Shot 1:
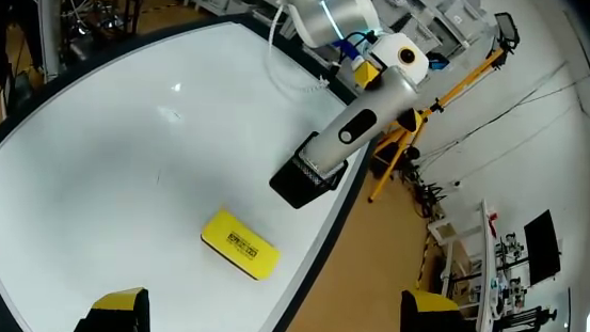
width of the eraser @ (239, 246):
52 mm.
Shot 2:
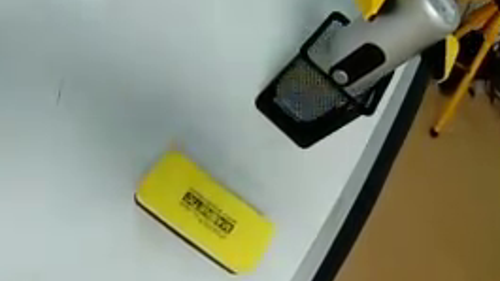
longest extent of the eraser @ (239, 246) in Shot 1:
112 mm.
